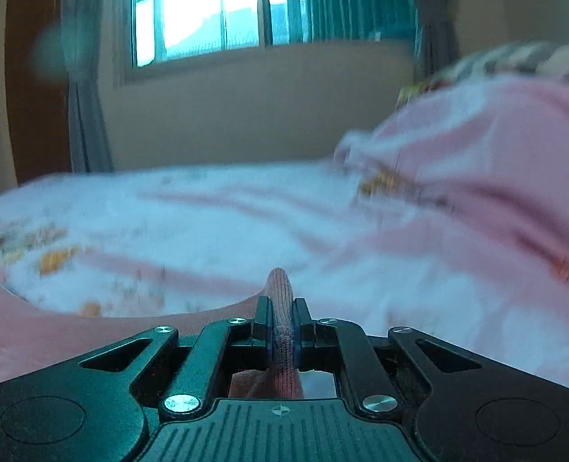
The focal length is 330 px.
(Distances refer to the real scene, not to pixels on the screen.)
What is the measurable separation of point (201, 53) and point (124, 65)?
0.49m

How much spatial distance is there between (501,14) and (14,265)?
1905 mm

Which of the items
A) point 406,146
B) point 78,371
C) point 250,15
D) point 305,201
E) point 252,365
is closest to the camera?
point 78,371

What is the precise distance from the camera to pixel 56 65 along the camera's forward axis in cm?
158.2

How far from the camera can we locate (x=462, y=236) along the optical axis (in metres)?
0.30

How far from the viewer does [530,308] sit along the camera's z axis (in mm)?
212

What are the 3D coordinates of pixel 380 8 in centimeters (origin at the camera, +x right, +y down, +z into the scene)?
(48.7, -110.0, 137.3)

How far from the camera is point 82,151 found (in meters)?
1.64

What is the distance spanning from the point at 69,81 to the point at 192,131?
82.0 cm

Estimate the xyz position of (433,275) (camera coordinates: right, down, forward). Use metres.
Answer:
(0.129, 0.039, 0.272)

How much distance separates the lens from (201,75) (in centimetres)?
153.5

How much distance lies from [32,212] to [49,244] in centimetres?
28.9

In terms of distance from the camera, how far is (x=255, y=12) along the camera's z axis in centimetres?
148.8

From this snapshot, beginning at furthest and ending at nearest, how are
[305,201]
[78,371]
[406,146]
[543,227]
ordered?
[305,201] > [406,146] > [543,227] > [78,371]

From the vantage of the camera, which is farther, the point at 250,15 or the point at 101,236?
the point at 250,15

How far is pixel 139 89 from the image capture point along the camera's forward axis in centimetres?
160.9

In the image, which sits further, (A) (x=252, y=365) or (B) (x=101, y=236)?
(B) (x=101, y=236)

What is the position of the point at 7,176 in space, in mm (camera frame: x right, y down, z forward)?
(-2163, -414, 1969)

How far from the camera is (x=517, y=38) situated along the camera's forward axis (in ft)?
3.39

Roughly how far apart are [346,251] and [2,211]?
2.758 ft

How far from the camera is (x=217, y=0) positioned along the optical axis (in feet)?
4.89

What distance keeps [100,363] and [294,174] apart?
2.077 feet

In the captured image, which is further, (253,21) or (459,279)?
(253,21)
